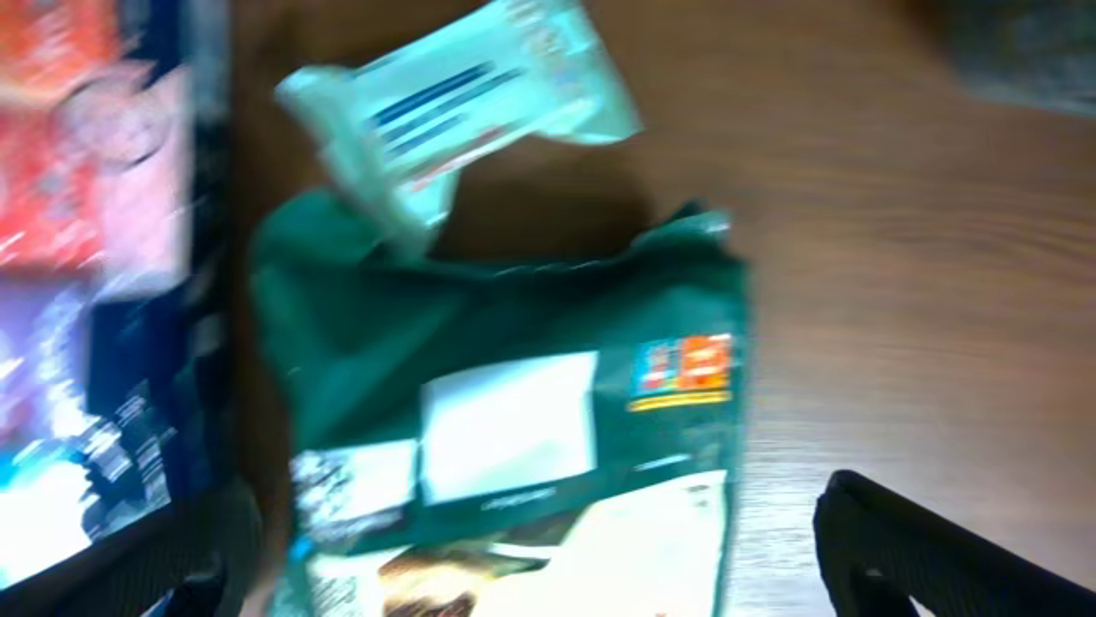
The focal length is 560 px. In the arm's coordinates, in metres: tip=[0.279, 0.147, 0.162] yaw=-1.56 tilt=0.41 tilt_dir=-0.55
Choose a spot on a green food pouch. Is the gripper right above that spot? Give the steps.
Green food pouch: at (516, 393)
Where the gripper would land: (484, 379)
Gap right in the picture ≈ 0.011 m
Gap up in the picture ≈ -0.005 m
Picture right, in the arm's axes = (cos(yaw), sin(yaw)) = (cos(-1.56), sin(-1.56)) = (0.011, -1.000)
Picture up, in the arm's axes = (-sin(yaw), cos(yaw)) = (1.000, 0.011)
Move = gap right × picture right + gap up × picture up = 0.011 × (0.011, -1.000) + (-0.005) × (1.000, 0.011) = (-0.005, -0.011) m
New position = tip + move = (0.279, 0.147) + (-0.005, -0.011) = (0.274, 0.136) m
Distance to move = √((-0.005)² + (-0.011)²) = 0.012 m
Lined up (within 0.02 m)? 0.012 < 0.02, so yes
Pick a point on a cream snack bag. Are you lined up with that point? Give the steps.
Cream snack bag: at (507, 76)
Where the gripper would land: (484, 379)
Gap right in the picture ≈ 0.014 m
Gap up in the picture ≈ 0.111 m
Picture right, in the arm's axes = (cos(yaw), sin(yaw)) = (cos(-1.56), sin(-1.56)) = (0.011, -1.000)
Picture up, in the arm's axes = (-sin(yaw), cos(yaw)) = (1.000, 0.011)
Move = gap right × picture right + gap up × picture up = 0.014 × (0.011, -1.000) + 0.111 × (1.000, 0.011) = (0.111, -0.013) m
New position = tip + move = (0.279, 0.147) + (0.111, -0.013) = (0.390, 0.134) m
Distance to move = √(0.111² + (-0.013)²) = 0.112 m
Lined up (within 0.02 m)? 0.112 ≥ 0.02, so no
